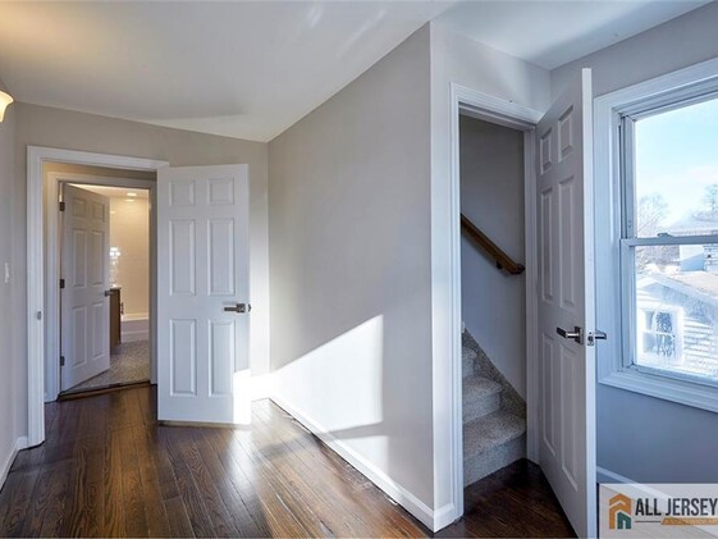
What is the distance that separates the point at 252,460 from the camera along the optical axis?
2.36 metres

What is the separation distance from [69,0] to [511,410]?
10.6ft

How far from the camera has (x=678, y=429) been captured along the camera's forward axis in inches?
70.9

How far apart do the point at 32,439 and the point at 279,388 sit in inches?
67.5

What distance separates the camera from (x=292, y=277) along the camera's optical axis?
10.1ft

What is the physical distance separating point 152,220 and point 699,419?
4.39m

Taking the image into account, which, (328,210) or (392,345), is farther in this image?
(328,210)

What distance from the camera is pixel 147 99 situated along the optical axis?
255cm

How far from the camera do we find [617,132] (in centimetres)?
205

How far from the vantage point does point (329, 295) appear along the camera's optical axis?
8.36ft

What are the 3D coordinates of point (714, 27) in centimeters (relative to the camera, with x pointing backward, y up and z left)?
(-167, 107, -157)

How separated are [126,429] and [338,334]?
1811 millimetres

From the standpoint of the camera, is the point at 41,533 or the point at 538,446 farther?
the point at 538,446

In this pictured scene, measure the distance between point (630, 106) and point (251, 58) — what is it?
205 centimetres

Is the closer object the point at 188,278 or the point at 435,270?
the point at 435,270

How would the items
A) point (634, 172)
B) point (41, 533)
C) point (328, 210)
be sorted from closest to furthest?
point (41, 533) < point (634, 172) < point (328, 210)

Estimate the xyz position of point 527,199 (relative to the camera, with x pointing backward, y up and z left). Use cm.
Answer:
(-231, 43, -104)

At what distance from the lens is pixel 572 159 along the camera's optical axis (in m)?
1.70

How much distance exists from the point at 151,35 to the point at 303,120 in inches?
47.5

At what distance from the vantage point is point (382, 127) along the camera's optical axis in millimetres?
2063

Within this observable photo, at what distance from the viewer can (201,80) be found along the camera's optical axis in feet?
7.56

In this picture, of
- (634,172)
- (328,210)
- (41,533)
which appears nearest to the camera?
(41,533)

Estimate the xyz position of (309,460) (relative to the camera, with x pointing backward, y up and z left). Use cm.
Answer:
(-236, -121, 32)
